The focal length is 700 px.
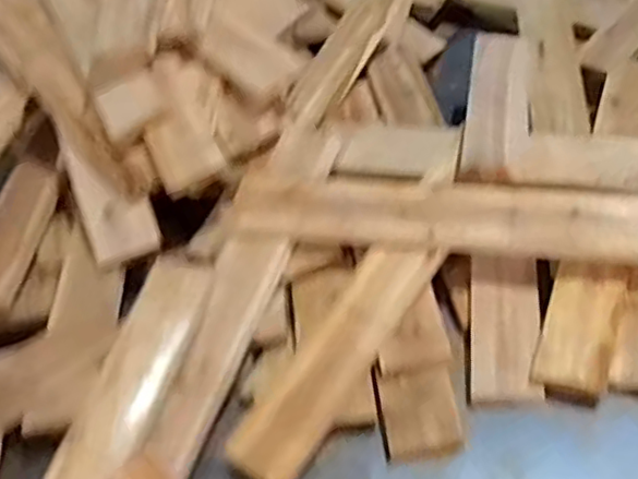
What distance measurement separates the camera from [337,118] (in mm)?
1071

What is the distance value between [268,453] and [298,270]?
9.46 inches

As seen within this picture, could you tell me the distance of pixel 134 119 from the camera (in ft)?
3.235

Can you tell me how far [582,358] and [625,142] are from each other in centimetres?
32.0

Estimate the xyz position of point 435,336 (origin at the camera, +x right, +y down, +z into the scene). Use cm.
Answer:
(13.6, 11.2, 79.0)

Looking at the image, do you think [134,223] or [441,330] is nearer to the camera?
[441,330]

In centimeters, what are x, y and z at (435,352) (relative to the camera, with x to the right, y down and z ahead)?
(13.4, 13.0, 78.2)

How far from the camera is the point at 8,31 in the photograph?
1.126m

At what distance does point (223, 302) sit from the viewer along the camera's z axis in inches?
34.06

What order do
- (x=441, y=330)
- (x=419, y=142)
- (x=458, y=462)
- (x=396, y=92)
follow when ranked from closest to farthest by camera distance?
1. (x=458, y=462)
2. (x=441, y=330)
3. (x=419, y=142)
4. (x=396, y=92)

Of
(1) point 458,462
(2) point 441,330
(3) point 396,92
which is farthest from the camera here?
(3) point 396,92

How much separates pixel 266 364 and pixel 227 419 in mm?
79

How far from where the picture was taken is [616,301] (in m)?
0.752

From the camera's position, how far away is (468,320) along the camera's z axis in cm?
81.7

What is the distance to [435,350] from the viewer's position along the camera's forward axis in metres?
0.783

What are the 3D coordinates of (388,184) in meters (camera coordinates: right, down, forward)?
(0.092, -0.069, 0.891)

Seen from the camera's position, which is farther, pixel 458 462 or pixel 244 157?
pixel 244 157

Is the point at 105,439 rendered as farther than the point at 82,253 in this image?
No

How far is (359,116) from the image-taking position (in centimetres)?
106.7

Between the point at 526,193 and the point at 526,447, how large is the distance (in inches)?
11.76

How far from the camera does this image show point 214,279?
0.887m

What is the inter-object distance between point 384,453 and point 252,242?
0.311m

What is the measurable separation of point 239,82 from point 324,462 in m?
0.544
